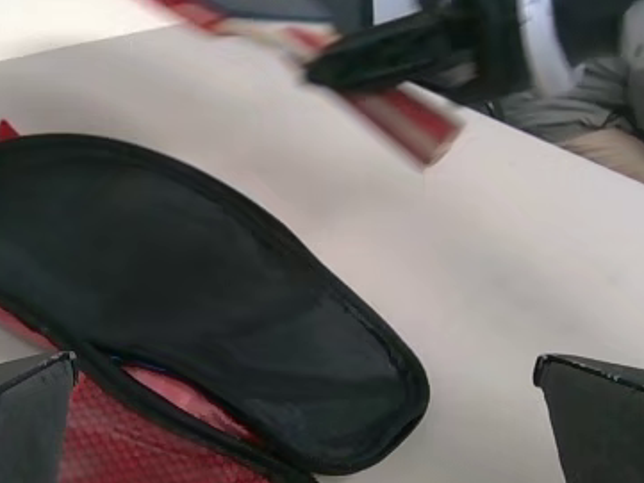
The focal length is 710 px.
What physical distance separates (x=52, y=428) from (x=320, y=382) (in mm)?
223

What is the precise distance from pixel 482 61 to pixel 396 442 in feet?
0.56

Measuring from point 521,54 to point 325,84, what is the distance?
100 millimetres

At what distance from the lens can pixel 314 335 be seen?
33.3 cm

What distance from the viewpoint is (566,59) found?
0.31 m

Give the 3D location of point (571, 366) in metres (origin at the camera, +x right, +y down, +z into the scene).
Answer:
(0.034, 0.017, 0.097)

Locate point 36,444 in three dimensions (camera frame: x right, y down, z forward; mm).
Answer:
(-34, 24, 80)

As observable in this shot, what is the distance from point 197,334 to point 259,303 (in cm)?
4.6

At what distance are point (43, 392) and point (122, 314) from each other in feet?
0.74

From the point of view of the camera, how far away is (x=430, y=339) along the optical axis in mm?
366

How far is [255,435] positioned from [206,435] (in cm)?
2.1

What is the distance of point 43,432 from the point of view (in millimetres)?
83

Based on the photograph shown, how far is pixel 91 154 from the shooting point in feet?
1.36

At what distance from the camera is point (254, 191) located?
1.445 ft

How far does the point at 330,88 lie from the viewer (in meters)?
0.37

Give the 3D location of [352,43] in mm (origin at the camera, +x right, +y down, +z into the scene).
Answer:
(14, -94, 351)

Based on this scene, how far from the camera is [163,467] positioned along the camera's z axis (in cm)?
24.5

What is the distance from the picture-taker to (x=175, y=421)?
26.2 centimetres
